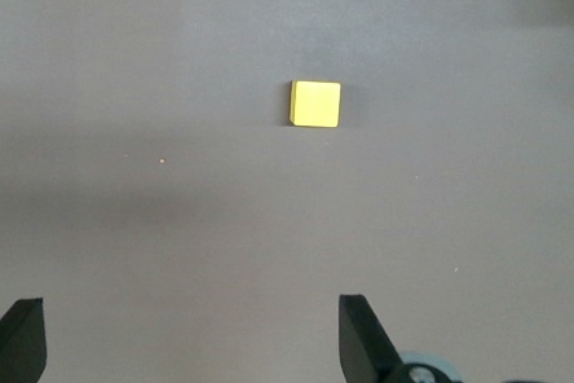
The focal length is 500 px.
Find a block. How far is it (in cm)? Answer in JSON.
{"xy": [316, 104], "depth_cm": 56.1}
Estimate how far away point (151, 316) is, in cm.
64.5
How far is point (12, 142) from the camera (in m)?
0.62
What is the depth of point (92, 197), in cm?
63.0
